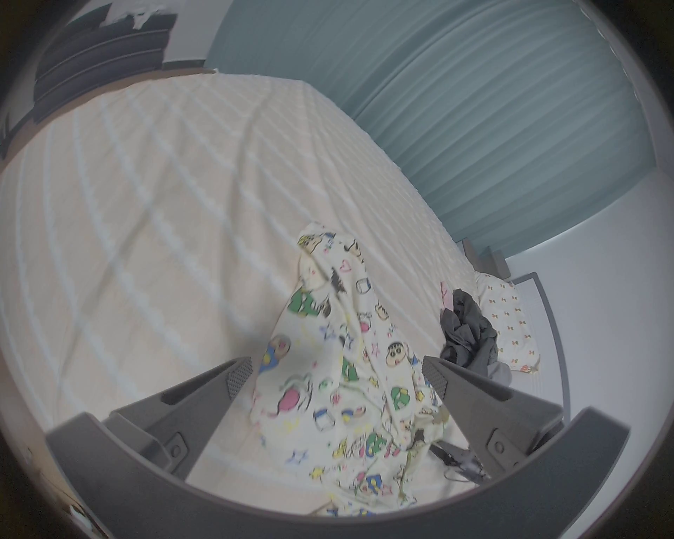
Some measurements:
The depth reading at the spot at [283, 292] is 257 millimeters.
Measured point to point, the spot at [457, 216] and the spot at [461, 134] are 613 millimeters apart.
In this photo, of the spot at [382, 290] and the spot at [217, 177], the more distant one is the spot at [382, 290].
